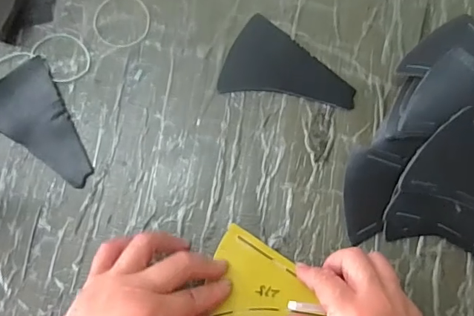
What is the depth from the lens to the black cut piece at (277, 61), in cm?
43.1
